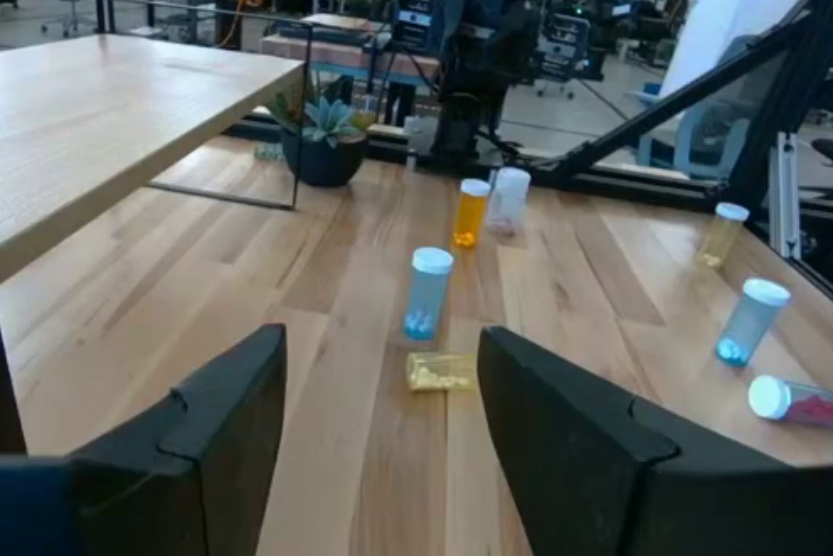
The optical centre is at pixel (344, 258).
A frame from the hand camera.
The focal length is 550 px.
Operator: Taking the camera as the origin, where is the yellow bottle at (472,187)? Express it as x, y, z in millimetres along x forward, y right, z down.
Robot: (511, 120, -65)
